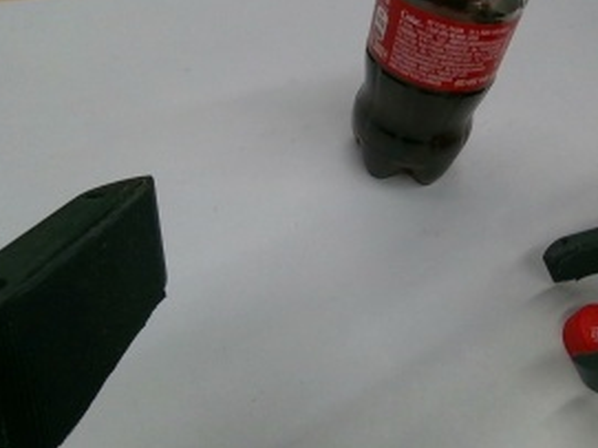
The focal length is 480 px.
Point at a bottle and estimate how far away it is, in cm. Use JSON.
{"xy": [451, 1], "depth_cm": 18.3}
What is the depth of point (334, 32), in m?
0.344
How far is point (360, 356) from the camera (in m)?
0.188
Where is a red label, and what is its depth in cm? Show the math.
Position in the image: (442, 51)
Endpoints: (371, 25), (500, 62)
Apparent size = √((500 − 371)² + (62 − 25)²) = 134 px
Real size ≈ 5.8 cm
Depth = focal length × real size ÷ apparent size = 480 × 5.8 ÷ 134 = 20.8 cm
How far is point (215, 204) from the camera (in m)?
0.226
